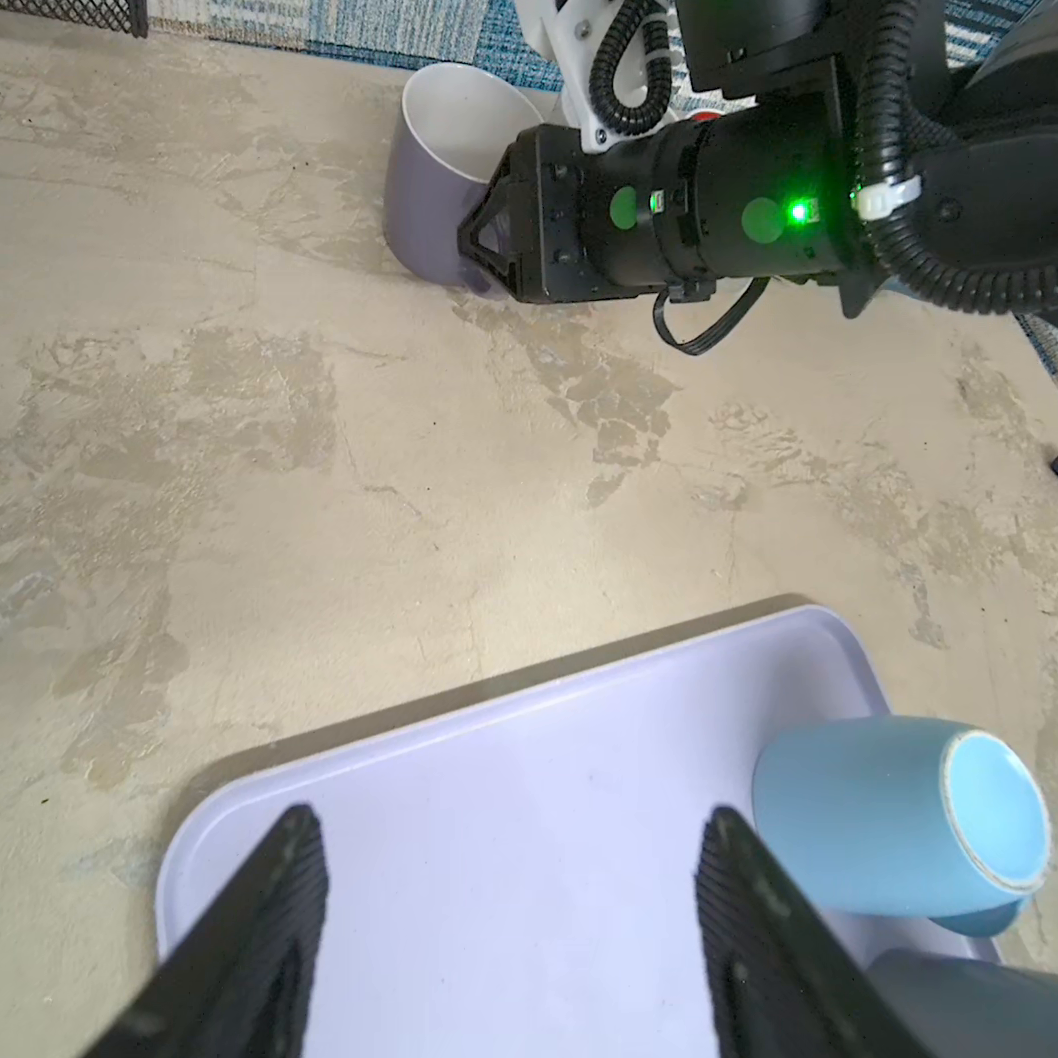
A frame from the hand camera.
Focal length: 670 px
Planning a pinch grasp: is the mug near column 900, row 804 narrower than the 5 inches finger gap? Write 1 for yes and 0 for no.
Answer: 1
